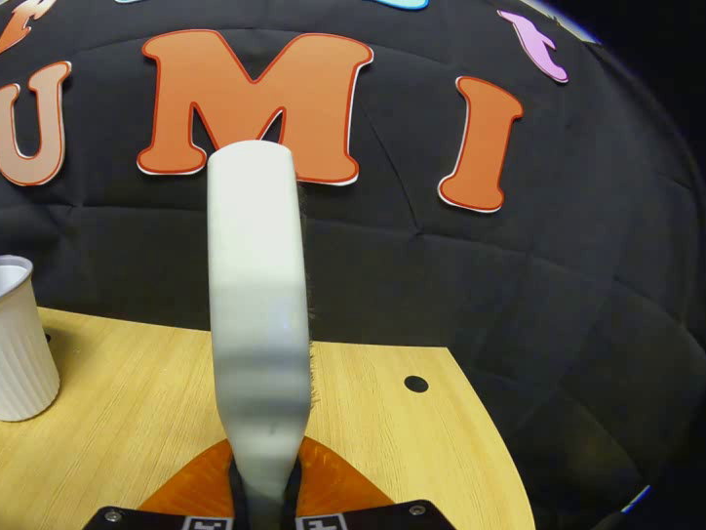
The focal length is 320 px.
<question>From where this photo was taken, how far away is the surface at column 492, row 204?</question>
<answer>Along the camera's viewing axis, the surface at column 492, row 204 is 20 inches out.</answer>
<question>Which is further into the scene, the counter near column 117, row 427 or the surface at column 159, row 142?</question>
<answer>Seen from the camera, of the counter near column 117, row 427 and the surface at column 159, row 142 the further one is the surface at column 159, row 142.</answer>
<question>What's farther from the viewpoint: the broom near column 258, row 307 or the surface at column 268, row 111?</question>
<answer>Given the broom near column 258, row 307 and the surface at column 268, row 111, the farther one from the lens is the surface at column 268, row 111.</answer>
<question>How far does the camera sit from the surface at column 346, row 203?</question>
<answer>By my estimate, the surface at column 346, row 203 is 18 inches from the camera.</answer>
<question>Can you estimate how far the surface at column 159, row 142 is from the surface at column 519, row 275?</question>
<answer>The straight-line distance between the surface at column 519, row 275 and the surface at column 159, row 142 is 27 inches.</answer>
<question>Say which is nearer to the lens: the surface at column 519, row 275 or the surface at column 119, row 283.</question>
<answer>Depth-wise, of the surface at column 519, row 275 and the surface at column 119, row 283, the nearer is the surface at column 119, row 283.</answer>
<question>Estimate how far from the lens the surface at column 288, row 127 is.</question>
<answer>Relative to the camera, the surface at column 288, row 127 sits at a depth of 15 inches.</answer>
